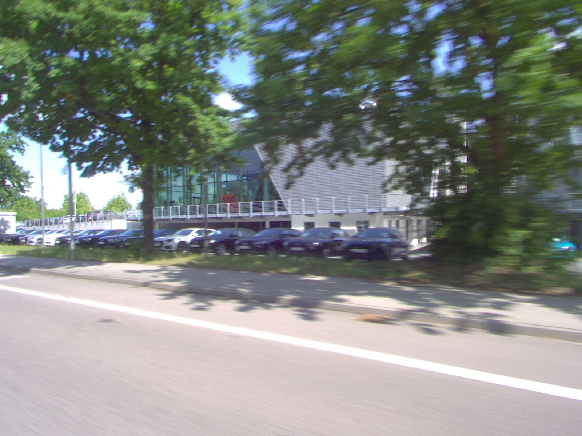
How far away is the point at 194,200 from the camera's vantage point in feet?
219

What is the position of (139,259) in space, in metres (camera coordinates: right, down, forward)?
(-6.01, 1.59, 14.04)

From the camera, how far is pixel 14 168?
26.7m

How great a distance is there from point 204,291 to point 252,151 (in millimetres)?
3562

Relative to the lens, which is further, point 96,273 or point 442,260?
point 96,273

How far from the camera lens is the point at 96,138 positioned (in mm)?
15230

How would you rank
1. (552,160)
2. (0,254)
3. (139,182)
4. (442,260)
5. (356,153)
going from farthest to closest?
(0,254), (139,182), (552,160), (442,260), (356,153)

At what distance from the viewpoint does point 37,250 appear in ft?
60.8

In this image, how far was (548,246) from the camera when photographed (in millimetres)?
8919

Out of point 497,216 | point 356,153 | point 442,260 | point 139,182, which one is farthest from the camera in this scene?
point 139,182

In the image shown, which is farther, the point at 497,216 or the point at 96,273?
the point at 96,273

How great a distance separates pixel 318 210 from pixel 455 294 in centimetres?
2248

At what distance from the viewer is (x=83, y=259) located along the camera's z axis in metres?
15.0

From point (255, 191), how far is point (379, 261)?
44.7m

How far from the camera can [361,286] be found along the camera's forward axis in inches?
321

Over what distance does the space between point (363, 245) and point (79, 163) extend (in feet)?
39.7

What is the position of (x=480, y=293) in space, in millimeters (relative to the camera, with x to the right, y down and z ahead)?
(3783, 1462, 7213)

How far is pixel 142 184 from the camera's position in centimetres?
1464

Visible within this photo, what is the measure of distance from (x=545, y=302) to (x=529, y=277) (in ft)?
4.61

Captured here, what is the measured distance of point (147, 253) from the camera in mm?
14744

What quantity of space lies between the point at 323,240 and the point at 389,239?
2672 millimetres

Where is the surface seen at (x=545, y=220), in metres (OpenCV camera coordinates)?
(6.33, 0.06, 9.05)

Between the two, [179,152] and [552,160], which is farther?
[179,152]
